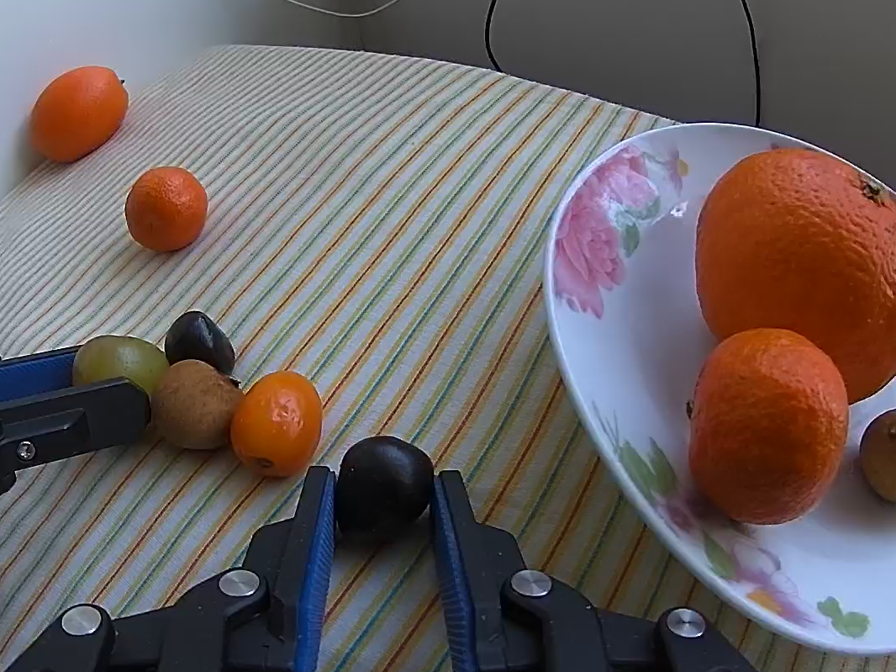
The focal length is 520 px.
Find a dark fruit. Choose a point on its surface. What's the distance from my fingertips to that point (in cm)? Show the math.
Where the fingertips would meet: pixel (380, 497), depth: about 12.9 cm
Dark fruit: pixel (384, 486), depth: about 11.1 cm
Forward = object depth - fingertip depth = 11.1 - 12.9 = -1.8 cm
Right of the fingertips: about 0.1 cm
Down from the fingertips: about -0.8 cm
Distance = sqrt(forward^2 + right^2 + down^2) = sqrt((-1.8)^2 + 0.1^2 + (-0.8)^2) = 2.0 cm
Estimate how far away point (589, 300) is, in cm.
12.1
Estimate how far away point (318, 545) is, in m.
0.091
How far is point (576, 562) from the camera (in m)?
0.110
